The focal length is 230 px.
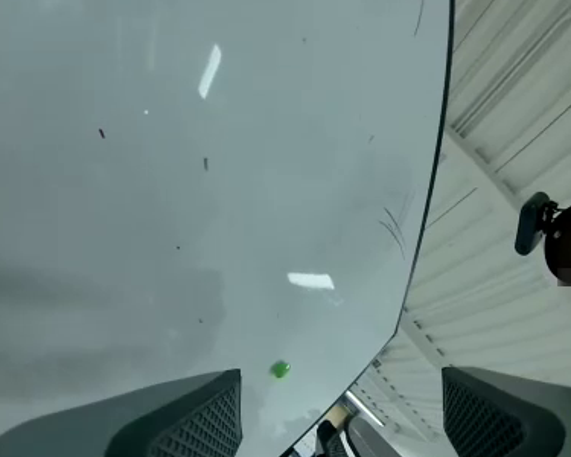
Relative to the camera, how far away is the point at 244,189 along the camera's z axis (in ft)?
0.671

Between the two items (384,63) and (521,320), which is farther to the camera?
(521,320)

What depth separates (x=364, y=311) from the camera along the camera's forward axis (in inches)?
18.72

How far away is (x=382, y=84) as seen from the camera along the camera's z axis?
10.16 inches

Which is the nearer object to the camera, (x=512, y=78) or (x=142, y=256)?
(x=142, y=256)

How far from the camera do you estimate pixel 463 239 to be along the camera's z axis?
148.1 cm

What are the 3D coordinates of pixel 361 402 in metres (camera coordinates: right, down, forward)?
(1.469, 3.808, 3.947)

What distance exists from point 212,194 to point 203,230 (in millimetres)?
30

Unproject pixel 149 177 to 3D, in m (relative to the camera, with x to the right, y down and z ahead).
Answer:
(-0.094, -0.036, 0.156)

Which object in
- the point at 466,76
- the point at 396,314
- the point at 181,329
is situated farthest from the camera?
the point at 466,76

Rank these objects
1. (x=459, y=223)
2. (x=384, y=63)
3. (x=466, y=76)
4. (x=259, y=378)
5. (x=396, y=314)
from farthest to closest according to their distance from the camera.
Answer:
(x=459, y=223), (x=466, y=76), (x=396, y=314), (x=259, y=378), (x=384, y=63)

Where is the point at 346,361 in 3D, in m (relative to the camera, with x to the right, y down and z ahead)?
(0.148, 0.356, 0.533)

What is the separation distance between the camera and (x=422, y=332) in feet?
7.283

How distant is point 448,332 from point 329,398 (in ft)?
7.135

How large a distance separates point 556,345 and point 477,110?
2062 millimetres

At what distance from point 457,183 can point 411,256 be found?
1.296 m

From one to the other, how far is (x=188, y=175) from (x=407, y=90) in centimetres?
32.2

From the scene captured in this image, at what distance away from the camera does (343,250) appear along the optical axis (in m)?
0.331

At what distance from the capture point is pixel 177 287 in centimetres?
19.2

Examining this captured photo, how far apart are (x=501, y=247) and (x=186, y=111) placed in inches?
77.64

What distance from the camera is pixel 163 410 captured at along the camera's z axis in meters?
0.048

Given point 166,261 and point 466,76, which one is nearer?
point 166,261

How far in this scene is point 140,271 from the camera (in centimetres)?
17.0
